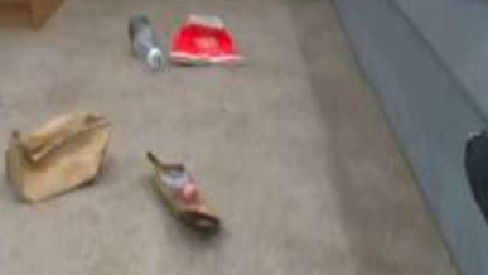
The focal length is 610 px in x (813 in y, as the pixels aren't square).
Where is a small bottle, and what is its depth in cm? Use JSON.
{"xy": [145, 46], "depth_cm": 139.5}
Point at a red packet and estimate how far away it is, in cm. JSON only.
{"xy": [201, 39], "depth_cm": 141.1}
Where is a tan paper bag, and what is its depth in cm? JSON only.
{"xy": [53, 159], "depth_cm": 96.2}
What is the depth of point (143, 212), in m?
0.904
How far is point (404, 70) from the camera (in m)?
1.005
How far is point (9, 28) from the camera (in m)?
1.633
